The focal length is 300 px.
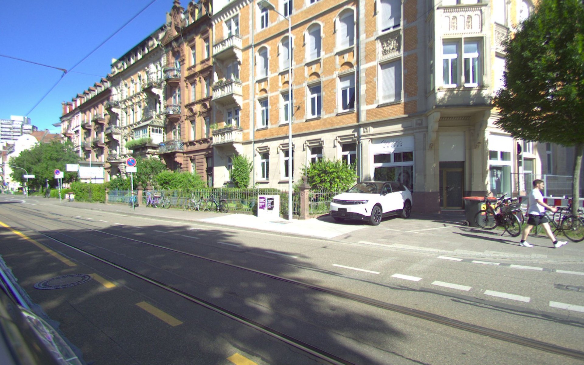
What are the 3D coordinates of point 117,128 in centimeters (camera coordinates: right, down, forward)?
(-2367, -721, 4228)

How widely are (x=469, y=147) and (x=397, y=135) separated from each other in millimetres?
3482

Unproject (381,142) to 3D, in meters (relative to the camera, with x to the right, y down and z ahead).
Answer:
(5.32, -2.12, 17.13)

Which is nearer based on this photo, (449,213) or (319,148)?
(449,213)

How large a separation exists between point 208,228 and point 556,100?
38.3 feet

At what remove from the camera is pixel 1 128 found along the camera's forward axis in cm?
2110

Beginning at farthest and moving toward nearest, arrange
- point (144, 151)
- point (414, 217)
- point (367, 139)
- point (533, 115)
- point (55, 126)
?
1. point (55, 126)
2. point (144, 151)
3. point (367, 139)
4. point (414, 217)
5. point (533, 115)

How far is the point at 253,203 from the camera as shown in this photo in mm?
15836

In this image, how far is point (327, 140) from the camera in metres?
19.4

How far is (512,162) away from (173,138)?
98.4 ft

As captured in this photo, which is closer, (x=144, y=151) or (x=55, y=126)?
(x=144, y=151)

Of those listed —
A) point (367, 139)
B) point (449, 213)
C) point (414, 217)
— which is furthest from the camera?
point (367, 139)

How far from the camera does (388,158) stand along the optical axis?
67.5 feet

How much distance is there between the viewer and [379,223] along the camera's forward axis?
37.4ft

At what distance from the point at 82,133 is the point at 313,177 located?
53960 mm

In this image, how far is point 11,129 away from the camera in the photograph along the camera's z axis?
844 inches

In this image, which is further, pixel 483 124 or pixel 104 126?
pixel 104 126

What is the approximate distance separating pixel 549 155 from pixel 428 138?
10156 millimetres

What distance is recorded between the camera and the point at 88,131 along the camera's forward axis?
51.9m

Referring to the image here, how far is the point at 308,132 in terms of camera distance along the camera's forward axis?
20.5m

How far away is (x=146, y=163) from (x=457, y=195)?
2280 cm

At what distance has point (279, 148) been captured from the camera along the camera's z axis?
2228cm

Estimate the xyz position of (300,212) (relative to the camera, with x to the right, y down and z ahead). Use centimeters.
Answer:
(56, 132, 1323)
